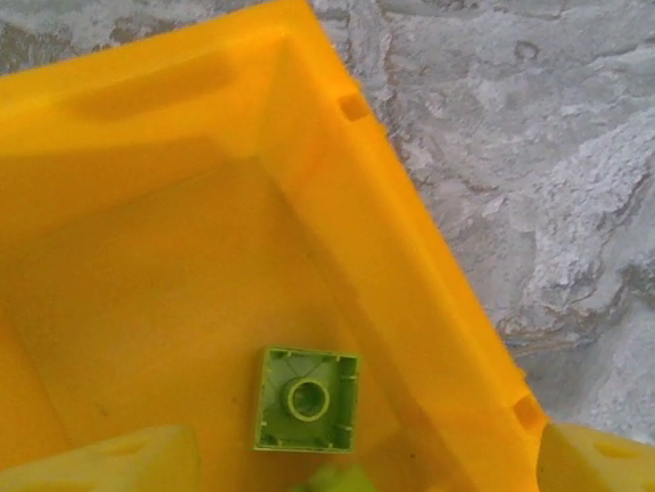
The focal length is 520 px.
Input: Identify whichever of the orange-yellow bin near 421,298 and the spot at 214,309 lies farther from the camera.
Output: The spot at 214,309 is the more distant one.
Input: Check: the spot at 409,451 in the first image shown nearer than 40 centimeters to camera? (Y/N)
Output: Y.
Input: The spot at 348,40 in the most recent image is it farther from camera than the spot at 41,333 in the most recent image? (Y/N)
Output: Y.
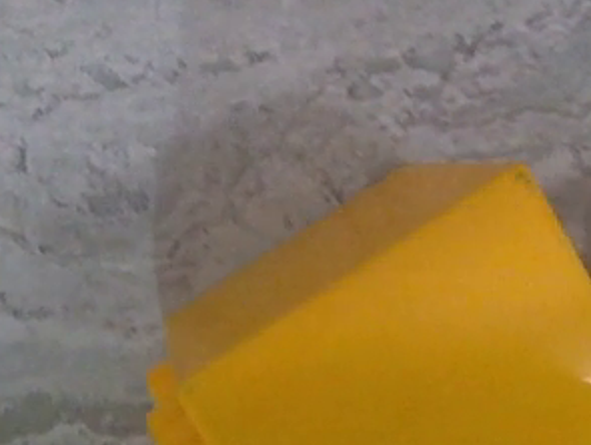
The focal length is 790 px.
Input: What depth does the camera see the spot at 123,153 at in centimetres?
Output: That's 9.7 centimeters.
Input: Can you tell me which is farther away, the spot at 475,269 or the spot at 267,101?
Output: The spot at 267,101 is the more distant one.
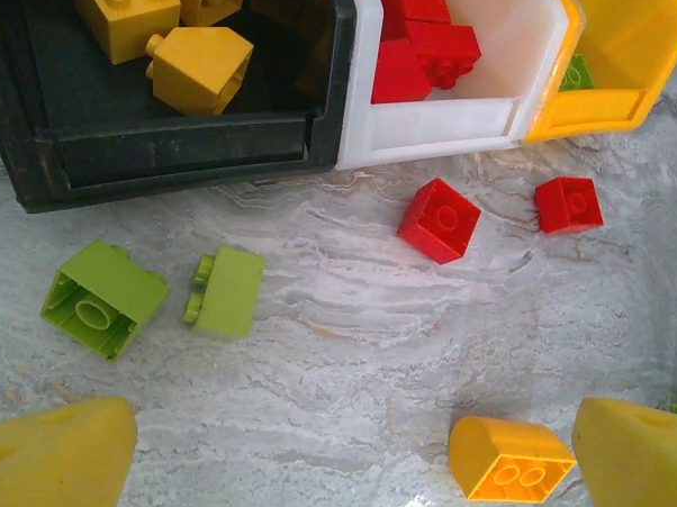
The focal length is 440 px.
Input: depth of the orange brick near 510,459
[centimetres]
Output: Approximately 19.9 centimeters.
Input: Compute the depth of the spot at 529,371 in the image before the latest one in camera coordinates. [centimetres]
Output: Somewhere near 7.4 centimeters.
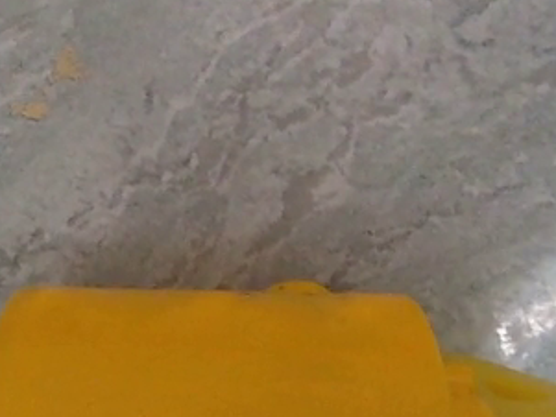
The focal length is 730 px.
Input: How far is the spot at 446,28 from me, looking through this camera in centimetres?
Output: Maybe 9.5 centimeters.
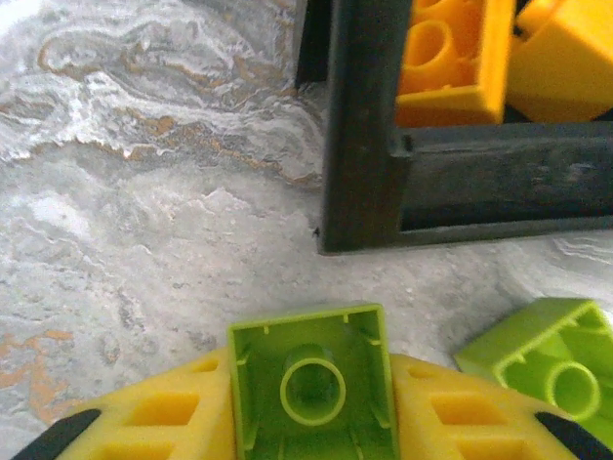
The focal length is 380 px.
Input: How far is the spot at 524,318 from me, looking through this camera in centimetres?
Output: Roughly 10.4 centimeters.
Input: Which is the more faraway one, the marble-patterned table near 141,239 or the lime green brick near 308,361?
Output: Looks like the marble-patterned table.
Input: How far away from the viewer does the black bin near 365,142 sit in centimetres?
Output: The depth is 6.1 centimeters.
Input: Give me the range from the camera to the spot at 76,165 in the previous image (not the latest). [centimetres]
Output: 9.3 centimeters.
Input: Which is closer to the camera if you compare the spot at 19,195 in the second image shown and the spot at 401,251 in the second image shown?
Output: The spot at 401,251 in the second image shown is closer.
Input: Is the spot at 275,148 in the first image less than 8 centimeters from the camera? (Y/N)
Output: N.
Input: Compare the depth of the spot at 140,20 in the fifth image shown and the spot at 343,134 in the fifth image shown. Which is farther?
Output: It's the spot at 140,20 in the fifth image shown.
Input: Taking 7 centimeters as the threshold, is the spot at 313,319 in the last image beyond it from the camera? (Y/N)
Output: Y.
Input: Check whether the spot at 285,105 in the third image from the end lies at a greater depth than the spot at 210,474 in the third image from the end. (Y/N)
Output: Y.
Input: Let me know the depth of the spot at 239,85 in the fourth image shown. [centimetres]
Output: Somewhere near 9.4 centimeters.
